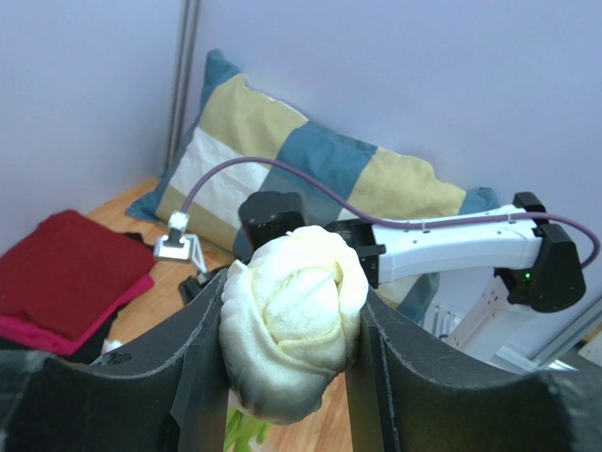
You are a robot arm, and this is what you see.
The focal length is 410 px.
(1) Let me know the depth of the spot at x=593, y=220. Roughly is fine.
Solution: 77cm
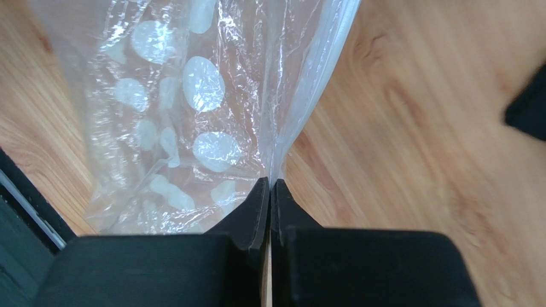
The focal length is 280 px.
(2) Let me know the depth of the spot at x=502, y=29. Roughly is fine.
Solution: 23cm
